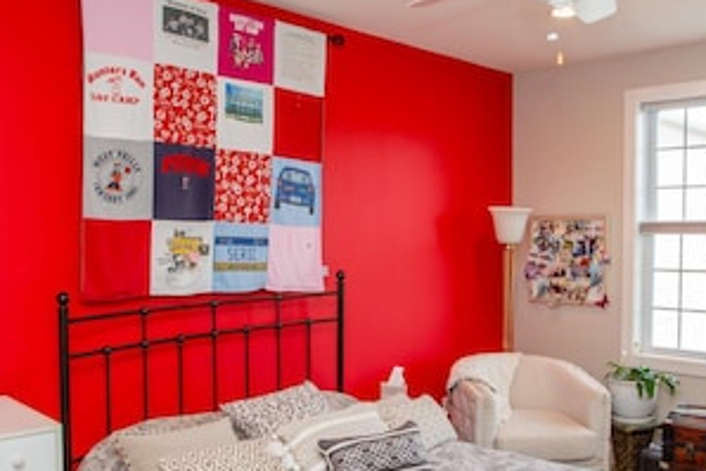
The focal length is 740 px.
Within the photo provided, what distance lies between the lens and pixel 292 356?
12.8 feet

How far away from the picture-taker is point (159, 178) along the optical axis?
130 inches

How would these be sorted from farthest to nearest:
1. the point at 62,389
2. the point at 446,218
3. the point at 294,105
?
the point at 446,218 > the point at 294,105 > the point at 62,389

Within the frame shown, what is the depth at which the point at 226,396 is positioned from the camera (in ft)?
11.9

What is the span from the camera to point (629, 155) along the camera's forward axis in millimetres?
4663

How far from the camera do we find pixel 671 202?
464 cm

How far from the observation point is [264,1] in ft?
12.2

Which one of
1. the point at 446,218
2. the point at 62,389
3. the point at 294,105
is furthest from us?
the point at 446,218

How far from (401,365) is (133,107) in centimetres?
224

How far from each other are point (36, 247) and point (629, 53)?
3.59m

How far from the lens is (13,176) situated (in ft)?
9.76

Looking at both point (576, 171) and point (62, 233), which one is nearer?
point (62, 233)

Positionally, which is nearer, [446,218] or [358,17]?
[358,17]

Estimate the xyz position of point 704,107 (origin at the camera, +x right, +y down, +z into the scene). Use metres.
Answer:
(2.16, -0.78, 4.46)

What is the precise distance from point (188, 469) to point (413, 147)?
2.55 meters

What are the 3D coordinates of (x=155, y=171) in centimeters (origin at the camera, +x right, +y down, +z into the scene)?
(-85, -27, 328)

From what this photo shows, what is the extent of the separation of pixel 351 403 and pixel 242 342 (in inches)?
25.0

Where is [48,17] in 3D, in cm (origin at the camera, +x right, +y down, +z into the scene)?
(-120, -86, 307)

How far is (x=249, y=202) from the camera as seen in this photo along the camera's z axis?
11.9 feet

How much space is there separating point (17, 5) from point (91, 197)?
30.6 inches

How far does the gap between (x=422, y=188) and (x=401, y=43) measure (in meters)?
0.88

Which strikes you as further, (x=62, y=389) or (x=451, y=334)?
(x=451, y=334)

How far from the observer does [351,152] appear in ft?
13.8
